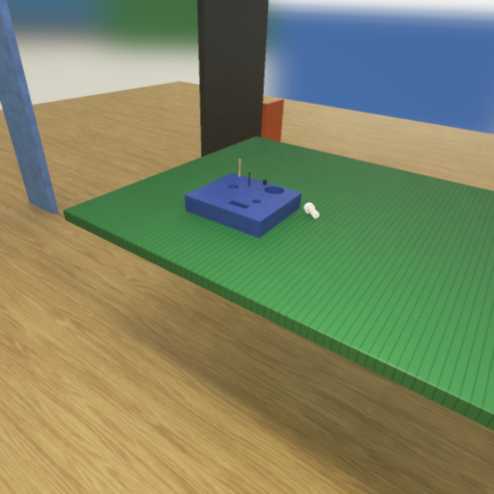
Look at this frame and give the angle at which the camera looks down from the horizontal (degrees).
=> 32
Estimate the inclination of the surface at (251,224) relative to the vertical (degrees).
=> 0
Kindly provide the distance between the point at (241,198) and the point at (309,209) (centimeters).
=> 16.5
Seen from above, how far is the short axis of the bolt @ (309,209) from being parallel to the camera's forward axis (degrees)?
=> 73
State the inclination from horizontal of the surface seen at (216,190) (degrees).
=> 0
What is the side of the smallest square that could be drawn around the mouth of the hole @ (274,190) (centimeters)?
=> 4.8
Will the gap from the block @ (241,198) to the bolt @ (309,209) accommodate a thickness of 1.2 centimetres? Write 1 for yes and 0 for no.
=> 1
